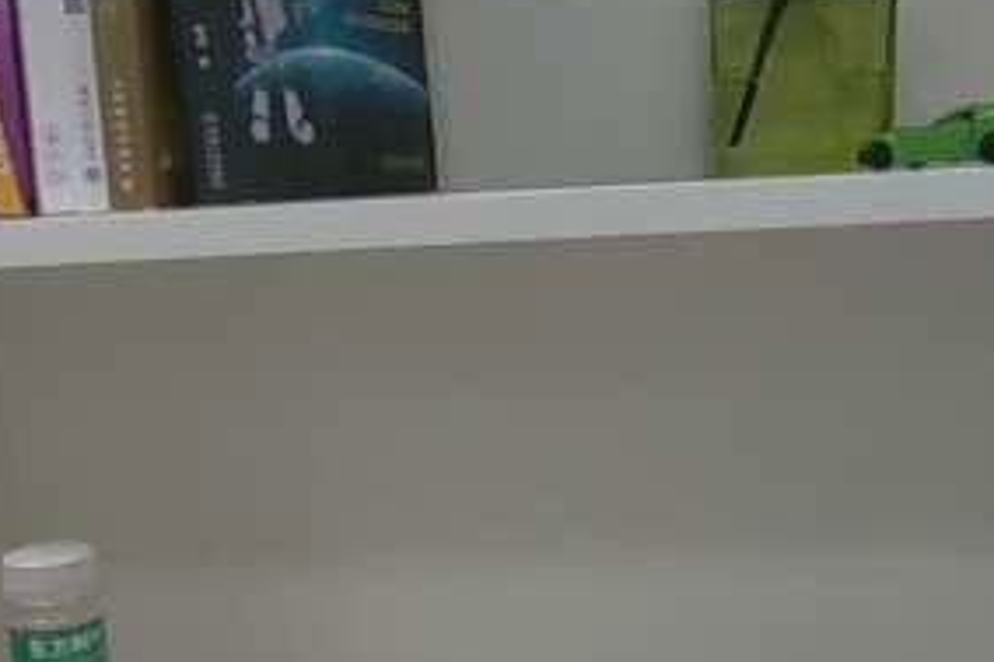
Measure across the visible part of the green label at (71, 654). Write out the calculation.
Actual size ≈ 3.7 cm
Edge pixels: (12, 654), (106, 654)
Size in pixels = 106 - 12 = 94 px
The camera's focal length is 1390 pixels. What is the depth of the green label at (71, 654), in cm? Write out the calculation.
Distance from the camera = focal length × actual size / size in pixels = 1390 × 3.7 / 94 = 54.7 cm
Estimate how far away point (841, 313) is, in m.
0.70
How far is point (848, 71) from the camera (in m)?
0.64
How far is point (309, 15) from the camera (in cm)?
58.3
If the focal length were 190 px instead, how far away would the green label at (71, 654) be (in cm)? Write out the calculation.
Distance from the camera = focal length × actual size / size in pixels = 190 × 3.7 / 94 = 7.5 cm
